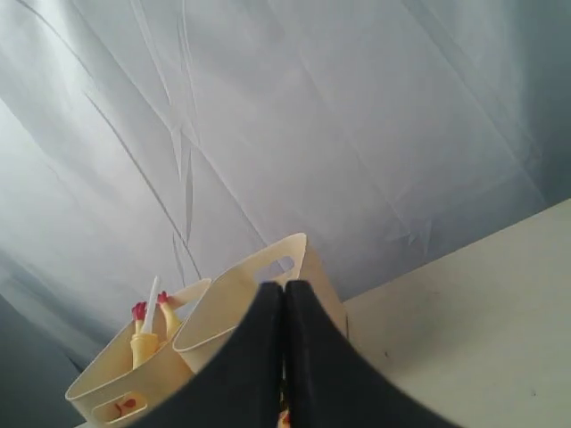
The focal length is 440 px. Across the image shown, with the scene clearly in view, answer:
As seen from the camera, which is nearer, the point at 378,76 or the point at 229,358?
the point at 229,358

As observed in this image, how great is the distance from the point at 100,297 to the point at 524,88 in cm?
94.1

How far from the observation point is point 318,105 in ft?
2.504

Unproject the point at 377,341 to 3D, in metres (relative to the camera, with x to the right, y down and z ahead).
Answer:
(0.123, 0.191, 0.581)

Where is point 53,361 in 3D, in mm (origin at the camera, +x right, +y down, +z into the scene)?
(-612, 441, 1181)

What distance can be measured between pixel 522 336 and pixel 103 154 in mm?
764

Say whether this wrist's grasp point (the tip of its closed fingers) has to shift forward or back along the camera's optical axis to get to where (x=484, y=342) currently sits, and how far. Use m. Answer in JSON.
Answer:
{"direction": "forward", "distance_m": 0.350}

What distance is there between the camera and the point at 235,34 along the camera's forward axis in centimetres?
74.7

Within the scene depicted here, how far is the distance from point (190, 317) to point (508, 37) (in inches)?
24.92

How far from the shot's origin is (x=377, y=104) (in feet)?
2.458

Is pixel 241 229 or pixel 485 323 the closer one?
pixel 485 323

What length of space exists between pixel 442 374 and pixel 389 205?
1.276 feet

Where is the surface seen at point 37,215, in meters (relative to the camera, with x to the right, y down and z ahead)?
(-0.532, 0.042, 0.955)

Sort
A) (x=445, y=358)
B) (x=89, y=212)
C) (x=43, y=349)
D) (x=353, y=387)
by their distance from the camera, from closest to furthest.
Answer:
1. (x=353, y=387)
2. (x=445, y=358)
3. (x=89, y=212)
4. (x=43, y=349)

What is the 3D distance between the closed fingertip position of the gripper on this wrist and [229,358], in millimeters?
42

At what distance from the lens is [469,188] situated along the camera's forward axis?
774mm

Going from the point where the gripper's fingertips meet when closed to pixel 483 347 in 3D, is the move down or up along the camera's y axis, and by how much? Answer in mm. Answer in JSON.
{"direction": "down", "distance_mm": 127}

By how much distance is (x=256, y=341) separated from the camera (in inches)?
3.34

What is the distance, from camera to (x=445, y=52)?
2.319ft

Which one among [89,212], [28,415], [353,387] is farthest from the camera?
[28,415]

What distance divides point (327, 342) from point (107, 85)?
84.6cm

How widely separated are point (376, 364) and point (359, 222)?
0.333 meters

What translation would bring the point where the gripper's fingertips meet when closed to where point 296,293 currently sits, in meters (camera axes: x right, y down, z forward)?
(0.004, -0.008, -0.014)

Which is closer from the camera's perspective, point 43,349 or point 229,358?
point 229,358

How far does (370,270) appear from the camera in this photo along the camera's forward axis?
0.856 m

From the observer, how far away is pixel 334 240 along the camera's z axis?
0.849 meters

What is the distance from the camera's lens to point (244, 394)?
6.7 centimetres
